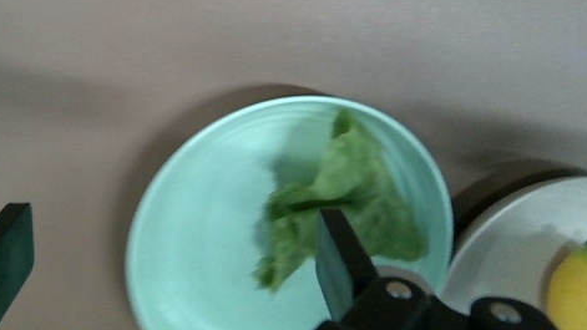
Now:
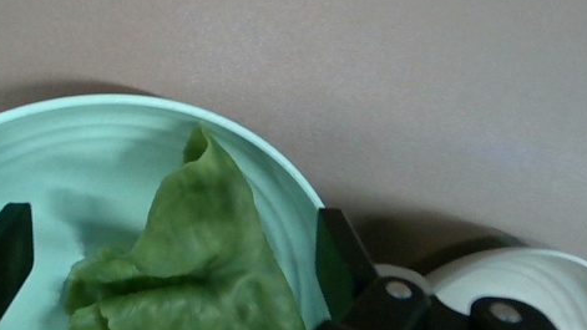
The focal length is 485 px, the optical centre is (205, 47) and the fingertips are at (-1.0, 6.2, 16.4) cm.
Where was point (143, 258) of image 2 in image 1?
[315, 189]
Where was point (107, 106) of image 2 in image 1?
[286, 103]
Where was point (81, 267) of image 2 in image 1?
[275, 195]
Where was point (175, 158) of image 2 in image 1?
[328, 127]
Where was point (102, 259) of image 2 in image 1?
[288, 190]
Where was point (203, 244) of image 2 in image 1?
[351, 180]
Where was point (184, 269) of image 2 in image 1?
[340, 195]
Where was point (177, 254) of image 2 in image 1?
[335, 187]
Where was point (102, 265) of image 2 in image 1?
[288, 194]
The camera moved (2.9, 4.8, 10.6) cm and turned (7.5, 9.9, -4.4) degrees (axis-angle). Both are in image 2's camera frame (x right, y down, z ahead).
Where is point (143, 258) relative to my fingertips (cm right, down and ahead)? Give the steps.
In image 1: (315, 189)
Lens distortion: small
With the camera's turn undone = (315, 189) rotated by (-7.5, -9.9, 4.4) degrees = (219, 262)
Disparity in x = 219 - 143 = 76 px
Pixels from centre = 219 - 205 = 14 px
Depth = (focal length * move right - pixels from centre * move ahead) / disparity = (485 * 2.9 - 14 * 10.6) / 76 = (1406.5 - 148.4) / 76 = 1258.1 / 76 = 16.6 cm
Right of the camera = (x - centre x) * depth / focal length = (143 - 205) * 16.6 / 485 = -2.1 cm
Down from the camera = (y - centre y) * depth / focal length = (258 - 47) * 16.6 / 485 = 7.2 cm
Offset = (right, down, depth) - fingertips = (-2.1, 7.2, 16.6) - (-1.0, 6.2, 16.4) = (-1.1, 1.0, 0.2) cm
Between the fingers? maybe
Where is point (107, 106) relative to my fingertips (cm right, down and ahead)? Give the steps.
In image 1: (286, 103)
Lens distortion: small
With the camera's turn undone = (286, 103) rotated by (-7.5, -9.9, 4.4) degrees = (195, 171)
Disparity in x = 195 - 107 = 88 px
Pixels from centre = 195 - 205 = -10 px
Depth = (focal length * move right - pixels from centre * move ahead) / disparity = (485 * 2.9 - (-10) * 10.6) / 88 = (1406.5 - (-106)) / 88 = 1512.5 / 88 = 17.2 cm
Right of the camera = (x - centre x) * depth / focal length = (107 - 205) * 17.2 / 485 = -3.5 cm
Down from the camera = (y - centre y) * depth / focal length = (106 - 47) * 17.2 / 485 = 2.1 cm
Offset = (right, down, depth) - fingertips = (-3.5, 2.1, 17.2) - (-1.0, 6.2, 16.4) = (-2.5, -4.1, 0.8) cm
Between the fingers? no
